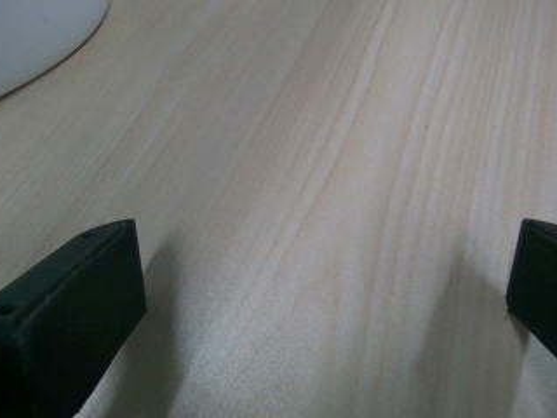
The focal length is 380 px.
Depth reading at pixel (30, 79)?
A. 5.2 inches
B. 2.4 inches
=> A
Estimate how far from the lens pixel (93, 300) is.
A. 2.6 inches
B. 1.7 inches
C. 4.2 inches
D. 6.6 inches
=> A
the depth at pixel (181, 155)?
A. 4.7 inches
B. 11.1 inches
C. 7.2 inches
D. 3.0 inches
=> A
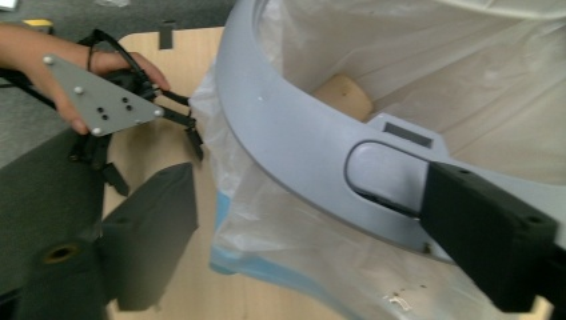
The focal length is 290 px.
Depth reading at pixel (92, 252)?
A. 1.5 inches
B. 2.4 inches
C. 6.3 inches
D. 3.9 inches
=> B
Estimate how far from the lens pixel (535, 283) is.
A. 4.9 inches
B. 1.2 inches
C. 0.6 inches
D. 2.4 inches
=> D
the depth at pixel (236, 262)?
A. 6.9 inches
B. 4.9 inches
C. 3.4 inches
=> A
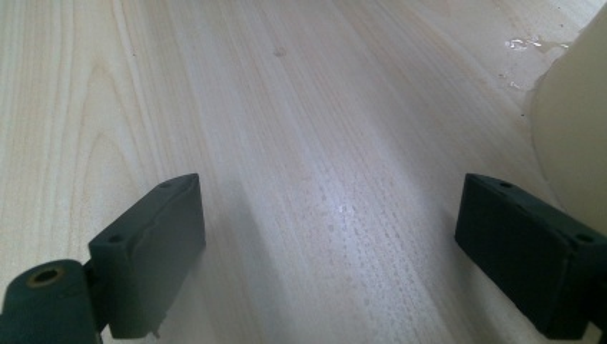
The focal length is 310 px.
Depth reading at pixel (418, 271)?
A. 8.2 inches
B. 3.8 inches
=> B
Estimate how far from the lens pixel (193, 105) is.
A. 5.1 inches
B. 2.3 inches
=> A
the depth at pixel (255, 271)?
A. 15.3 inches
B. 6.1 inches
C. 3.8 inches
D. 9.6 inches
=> C
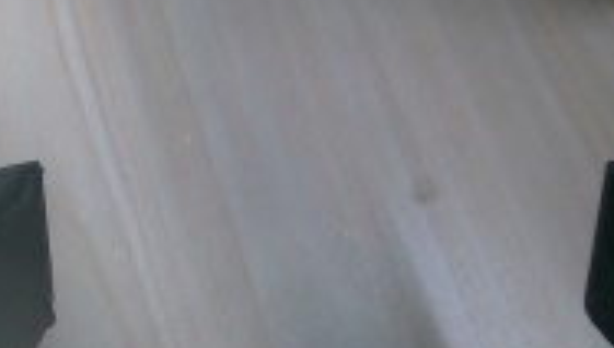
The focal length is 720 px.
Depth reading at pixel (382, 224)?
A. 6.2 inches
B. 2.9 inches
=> A
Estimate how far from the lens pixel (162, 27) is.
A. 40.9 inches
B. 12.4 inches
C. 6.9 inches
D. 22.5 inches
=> C
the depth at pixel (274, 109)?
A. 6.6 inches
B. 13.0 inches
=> A
